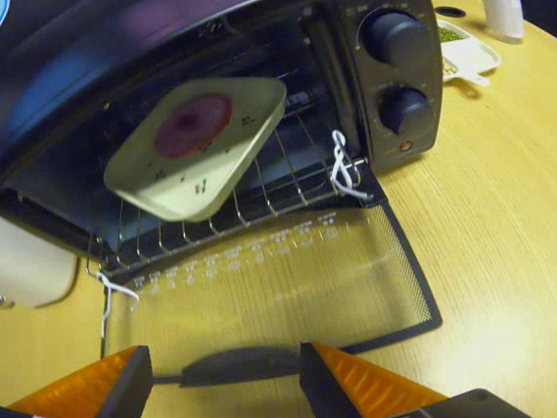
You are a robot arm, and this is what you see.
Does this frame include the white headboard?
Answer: No
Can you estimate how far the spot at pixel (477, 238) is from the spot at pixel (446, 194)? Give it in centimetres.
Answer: About 5.1 centimeters
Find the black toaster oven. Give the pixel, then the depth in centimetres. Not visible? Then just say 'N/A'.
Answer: (210, 45), 12.2 centimeters
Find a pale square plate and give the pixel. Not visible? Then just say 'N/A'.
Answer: (196, 150)
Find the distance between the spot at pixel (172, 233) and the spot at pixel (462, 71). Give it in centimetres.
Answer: About 36.6 centimeters
